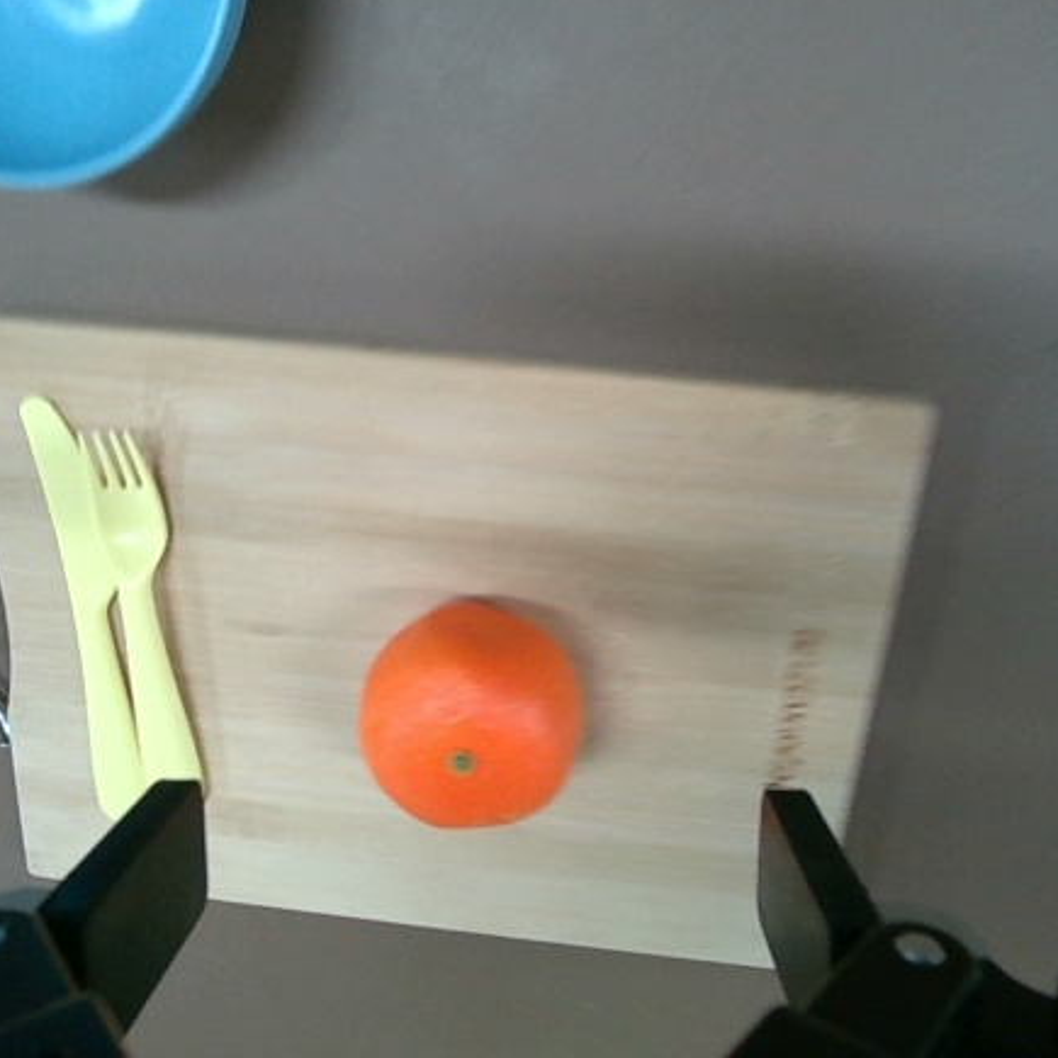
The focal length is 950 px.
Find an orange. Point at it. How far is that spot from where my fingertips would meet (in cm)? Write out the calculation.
Where the fingertips would meet: pixel (483, 841), depth ~ 16.4 cm
Orange: pixel (473, 699), depth ~ 29.1 cm
Ahead = object depth - fingertip depth = 29.1 - 16.4 = 12.7 cm
Right of the fingertips ~ -1.1 cm
Down from the fingertips ~ 0.4 cm
Straight-line distance = sqrt(ahead**2 + right**2 + down**2) = sqrt(12.7**2 + (-1.1)**2 + 0.4**2) = 12.8 cm
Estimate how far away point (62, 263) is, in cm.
32.3
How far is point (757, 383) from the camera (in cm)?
31.6
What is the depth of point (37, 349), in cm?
32.2
